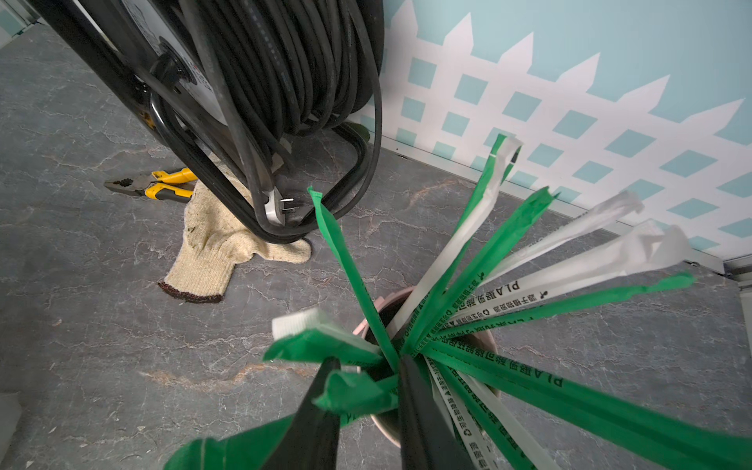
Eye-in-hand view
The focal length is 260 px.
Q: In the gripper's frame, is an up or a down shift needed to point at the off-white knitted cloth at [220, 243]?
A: down
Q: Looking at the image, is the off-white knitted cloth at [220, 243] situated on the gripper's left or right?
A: left
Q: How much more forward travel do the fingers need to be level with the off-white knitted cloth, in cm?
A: 23.8
